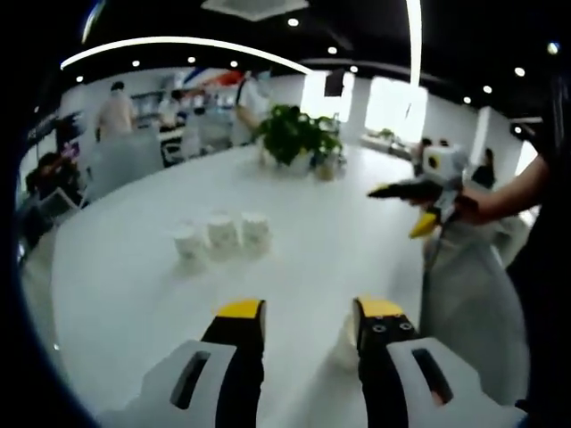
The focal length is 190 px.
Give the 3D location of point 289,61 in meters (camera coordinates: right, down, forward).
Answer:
(-0.413, -4.313, 3.866)

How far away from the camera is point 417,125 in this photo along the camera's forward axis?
3.811m

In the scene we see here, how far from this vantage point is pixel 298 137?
2.266 feet

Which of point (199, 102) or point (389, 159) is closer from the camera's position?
point (389, 159)

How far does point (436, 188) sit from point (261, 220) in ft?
1.098

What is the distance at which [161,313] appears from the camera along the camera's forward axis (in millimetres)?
226

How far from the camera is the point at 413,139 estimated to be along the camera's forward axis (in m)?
4.024

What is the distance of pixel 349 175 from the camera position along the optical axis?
93.4cm

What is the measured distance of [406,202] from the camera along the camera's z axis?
2.407 ft

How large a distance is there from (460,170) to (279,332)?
398 mm

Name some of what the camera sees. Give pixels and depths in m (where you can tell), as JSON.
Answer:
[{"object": "white table", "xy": [133, 294]}, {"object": "potted plant", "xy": [296, 136], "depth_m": 0.679}]

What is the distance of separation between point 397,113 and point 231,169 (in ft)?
16.003

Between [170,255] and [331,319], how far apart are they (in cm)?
35.6

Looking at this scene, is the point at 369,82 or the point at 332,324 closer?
the point at 332,324

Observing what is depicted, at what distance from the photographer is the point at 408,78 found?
11.051ft

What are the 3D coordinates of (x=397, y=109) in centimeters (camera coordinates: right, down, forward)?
(241.8, -287.1, 391.2)

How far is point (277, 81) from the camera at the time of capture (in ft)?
15.831

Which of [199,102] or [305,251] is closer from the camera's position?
[305,251]
